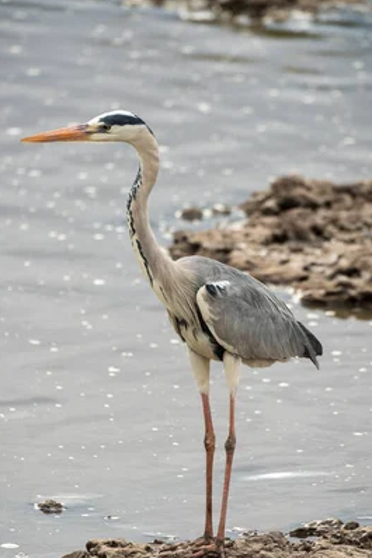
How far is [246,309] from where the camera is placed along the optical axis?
55.4 feet

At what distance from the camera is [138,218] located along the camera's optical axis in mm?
16708

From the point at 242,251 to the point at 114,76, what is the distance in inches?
402

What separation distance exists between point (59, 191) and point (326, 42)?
35.6ft

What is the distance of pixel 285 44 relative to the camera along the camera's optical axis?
1579 inches

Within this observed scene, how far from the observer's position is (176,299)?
1691 cm

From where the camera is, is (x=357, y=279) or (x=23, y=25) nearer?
(x=357, y=279)

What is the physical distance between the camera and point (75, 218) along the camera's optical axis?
1133 inches

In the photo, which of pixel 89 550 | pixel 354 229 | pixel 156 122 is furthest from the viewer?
pixel 156 122

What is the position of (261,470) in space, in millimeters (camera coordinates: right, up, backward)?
(442, -1118, -19301)

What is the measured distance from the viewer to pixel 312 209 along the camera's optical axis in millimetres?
29108

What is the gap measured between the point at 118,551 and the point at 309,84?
21.1 meters

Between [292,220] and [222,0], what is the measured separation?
47.7 ft

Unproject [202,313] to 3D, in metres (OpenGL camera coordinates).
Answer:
(0.09, -0.17, -16.75)

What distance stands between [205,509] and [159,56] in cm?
2109

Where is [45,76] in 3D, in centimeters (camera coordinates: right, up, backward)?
(-156, 225, -3672)

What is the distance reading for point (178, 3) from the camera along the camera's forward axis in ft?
140

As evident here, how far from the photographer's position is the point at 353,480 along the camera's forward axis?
62.4ft

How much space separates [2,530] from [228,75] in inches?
807

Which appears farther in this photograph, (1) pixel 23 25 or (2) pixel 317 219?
(1) pixel 23 25

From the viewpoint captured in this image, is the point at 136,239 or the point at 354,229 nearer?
the point at 136,239

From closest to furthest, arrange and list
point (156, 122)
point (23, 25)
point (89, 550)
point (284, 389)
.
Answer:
point (89, 550) → point (284, 389) → point (156, 122) → point (23, 25)

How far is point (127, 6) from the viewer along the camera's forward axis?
4205 centimetres
